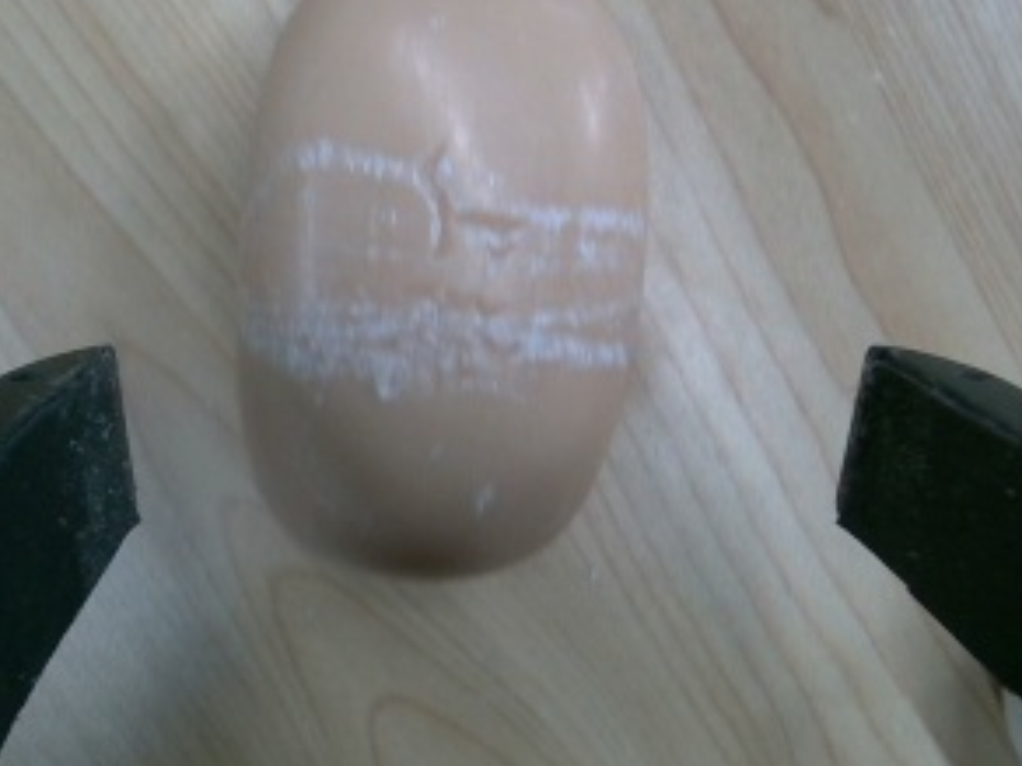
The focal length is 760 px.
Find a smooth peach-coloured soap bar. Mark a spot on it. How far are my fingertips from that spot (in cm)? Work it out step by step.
Where the fingertips would meet: pixel (503, 397), depth ≈ 11.2 cm
Smooth peach-coloured soap bar: pixel (442, 239), depth ≈ 9.6 cm
Forward = object depth - fingertip depth = 9.6 - 11.2 = -1.6 cm
Right of the fingertips ≈ -0.9 cm
Down from the fingertips ≈ -2.1 cm
Straight-line distance = sqrt(forward^2 + right^2 + down^2) = sqrt((-1.6)^2 + (-0.9)^2 + (-2.1)^2) = 2.8 cm
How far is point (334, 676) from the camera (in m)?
0.131
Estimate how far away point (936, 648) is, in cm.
14.3
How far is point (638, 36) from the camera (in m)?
0.124
